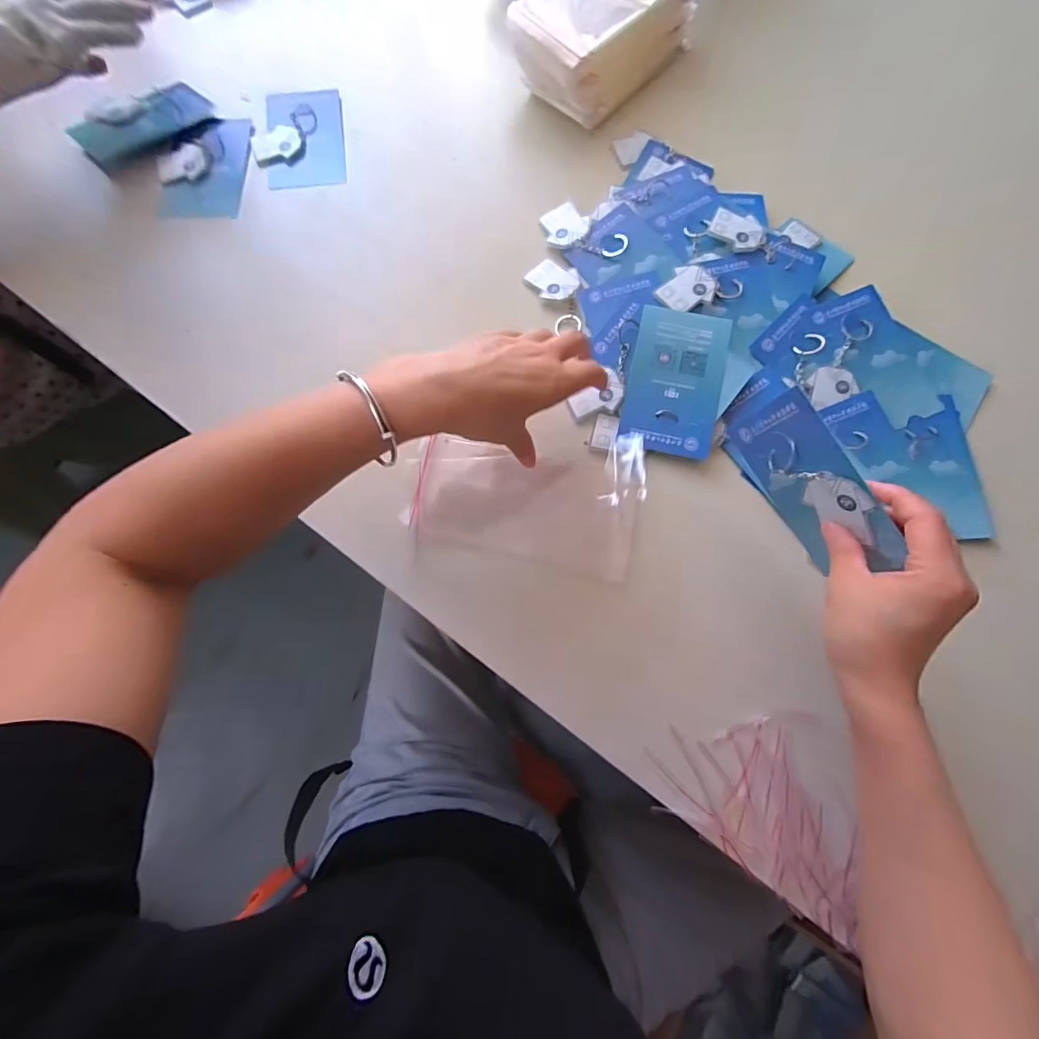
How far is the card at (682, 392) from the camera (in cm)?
42.3
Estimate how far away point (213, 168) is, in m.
0.497
